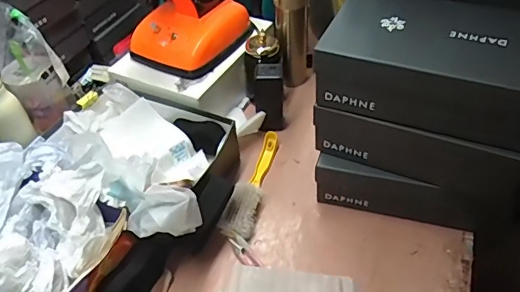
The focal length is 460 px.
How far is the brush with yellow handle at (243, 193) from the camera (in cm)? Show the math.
Endpoints: (276, 133), (228, 238)
True size ~ 20.6 cm
Size in pixels = sqrt((276 - 228)**2 + (238 - 133)**2) = 115 px
Depth = focal length * true size / size in pixels = 460 * 20.6 / 115 = 82.4 cm
